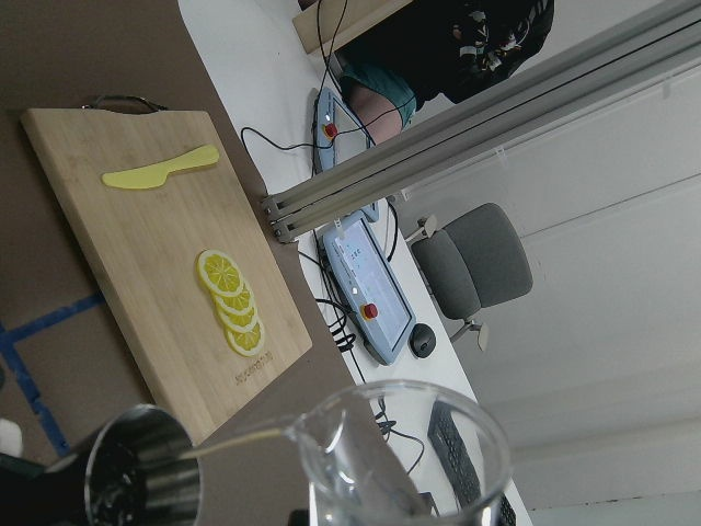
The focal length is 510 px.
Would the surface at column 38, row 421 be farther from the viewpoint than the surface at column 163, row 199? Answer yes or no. no
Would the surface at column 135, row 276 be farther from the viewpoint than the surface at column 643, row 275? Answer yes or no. no
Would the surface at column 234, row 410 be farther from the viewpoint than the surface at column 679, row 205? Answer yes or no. no
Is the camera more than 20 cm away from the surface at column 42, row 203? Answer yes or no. yes
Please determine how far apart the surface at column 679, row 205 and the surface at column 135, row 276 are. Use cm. 238.0 cm
